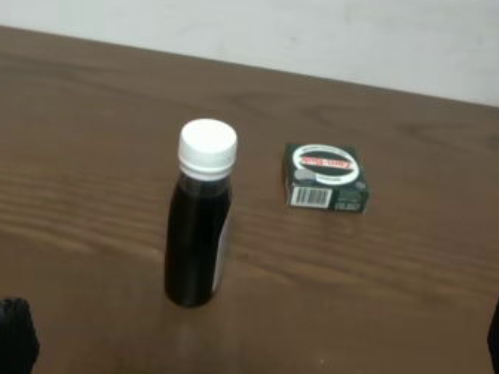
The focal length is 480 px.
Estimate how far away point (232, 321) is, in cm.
28.9
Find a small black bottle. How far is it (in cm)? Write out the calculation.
Location: (199, 208)
Edge pixels: (169, 209), (228, 216)
Span in the image = √((228 − 169)² + (216 − 209)²) = 59 px
Physical span ≈ 3.2 cm
Distance from the camera = focal length × physical span / span in the image = 480 × 3.2 / 59 = 26.0 cm
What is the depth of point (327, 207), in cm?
38.9
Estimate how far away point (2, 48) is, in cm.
55.4
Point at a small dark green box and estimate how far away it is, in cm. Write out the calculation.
Location: (325, 181)
Edge pixels: (284, 178), (364, 178)
Span in the image = 364 − 284 = 80 px
Physical span ≈ 6.5 cm
Distance from the camera = focal length × physical span / span in the image = 480 × 6.5 / 80 = 39.0 cm
